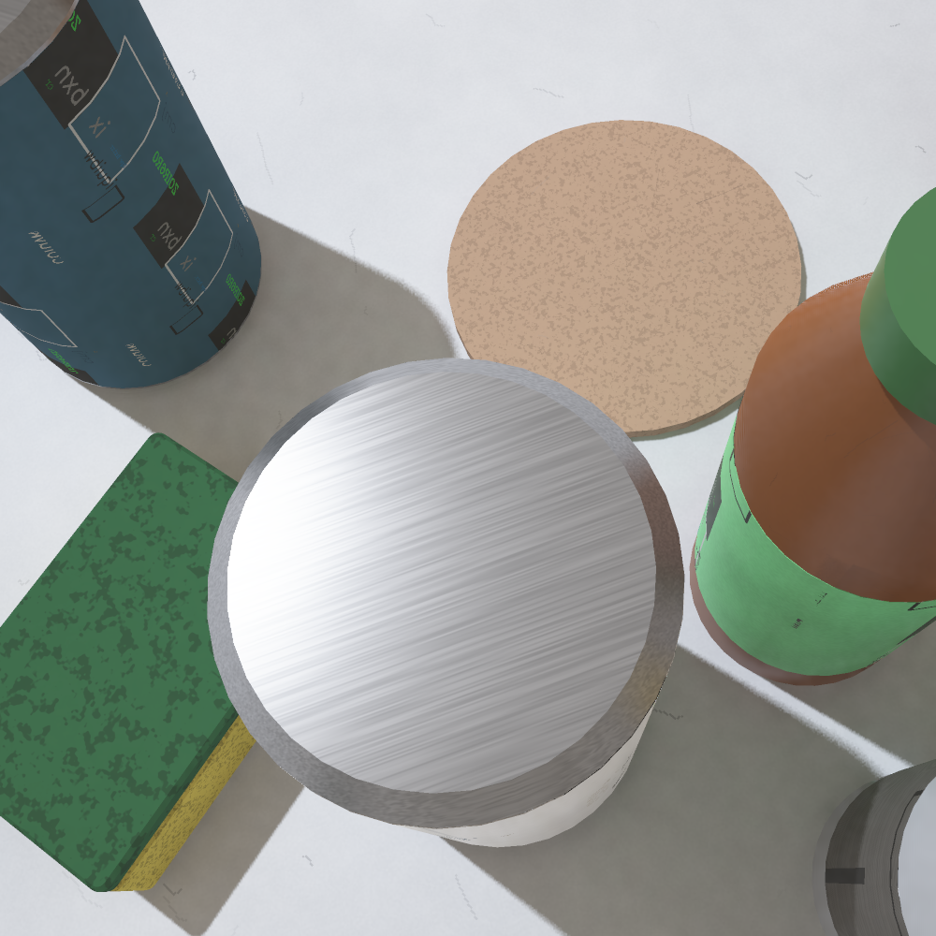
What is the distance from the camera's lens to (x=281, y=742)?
0.494ft

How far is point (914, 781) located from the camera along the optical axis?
0.20 meters

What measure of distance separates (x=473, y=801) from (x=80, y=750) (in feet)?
0.43

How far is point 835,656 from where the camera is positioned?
0.23 meters

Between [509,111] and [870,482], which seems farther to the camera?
[509,111]

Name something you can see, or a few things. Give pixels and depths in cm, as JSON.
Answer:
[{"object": "can", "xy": [449, 600], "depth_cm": 15.3}, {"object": "coaster", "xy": [626, 270], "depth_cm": 29.9}]

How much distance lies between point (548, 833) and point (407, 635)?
0.10 meters

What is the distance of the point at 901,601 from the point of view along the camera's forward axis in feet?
0.60

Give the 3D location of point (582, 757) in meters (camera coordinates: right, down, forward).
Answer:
(0.015, 0.037, 0.147)

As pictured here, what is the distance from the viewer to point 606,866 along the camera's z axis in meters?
0.26

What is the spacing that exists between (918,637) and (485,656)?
0.15 m

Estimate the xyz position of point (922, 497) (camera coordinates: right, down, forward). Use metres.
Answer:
(0.062, 0.004, 0.157)

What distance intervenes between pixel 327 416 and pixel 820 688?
15.3cm

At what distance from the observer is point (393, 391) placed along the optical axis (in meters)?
0.16

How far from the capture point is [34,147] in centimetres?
21.0

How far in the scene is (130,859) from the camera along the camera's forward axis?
238mm

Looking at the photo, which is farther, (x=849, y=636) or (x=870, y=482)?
(x=849, y=636)

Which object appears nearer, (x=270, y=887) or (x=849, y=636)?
(x=849, y=636)
